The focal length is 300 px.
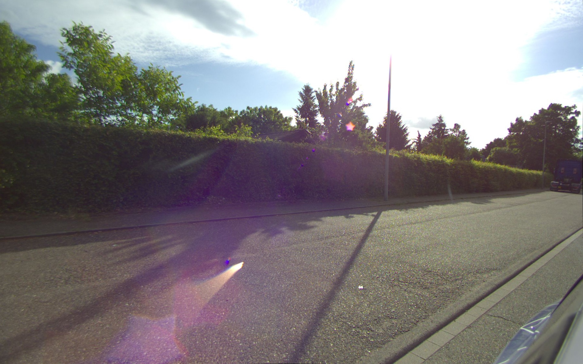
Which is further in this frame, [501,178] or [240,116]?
[501,178]

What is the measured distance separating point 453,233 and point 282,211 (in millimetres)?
4465

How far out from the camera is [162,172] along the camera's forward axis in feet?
27.1

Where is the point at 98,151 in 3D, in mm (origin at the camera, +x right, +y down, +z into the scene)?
(-4534, -618, 7218)

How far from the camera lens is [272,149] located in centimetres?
1036

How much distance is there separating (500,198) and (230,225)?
57.4 ft

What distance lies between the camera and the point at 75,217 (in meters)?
6.71

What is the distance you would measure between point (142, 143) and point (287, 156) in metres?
4.70

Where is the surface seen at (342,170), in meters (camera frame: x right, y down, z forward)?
(2.34, -0.32, 12.82)

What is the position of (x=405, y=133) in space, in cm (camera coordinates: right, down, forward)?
(2213, -821, 5643)

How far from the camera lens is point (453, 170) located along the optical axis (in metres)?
19.8

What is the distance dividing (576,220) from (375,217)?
25.5 ft

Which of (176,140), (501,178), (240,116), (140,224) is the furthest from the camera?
(501,178)

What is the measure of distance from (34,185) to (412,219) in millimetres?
9535

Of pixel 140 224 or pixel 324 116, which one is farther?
pixel 324 116

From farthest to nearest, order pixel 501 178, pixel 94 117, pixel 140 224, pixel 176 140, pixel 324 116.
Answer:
1. pixel 501 178
2. pixel 324 116
3. pixel 94 117
4. pixel 176 140
5. pixel 140 224

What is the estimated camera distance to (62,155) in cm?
679

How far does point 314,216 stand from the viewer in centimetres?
855

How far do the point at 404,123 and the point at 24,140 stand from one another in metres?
57.3

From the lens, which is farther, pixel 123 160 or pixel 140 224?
pixel 123 160

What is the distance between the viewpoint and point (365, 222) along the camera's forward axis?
8001 millimetres

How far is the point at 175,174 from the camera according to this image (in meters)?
8.36

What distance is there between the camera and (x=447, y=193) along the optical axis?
18495 millimetres
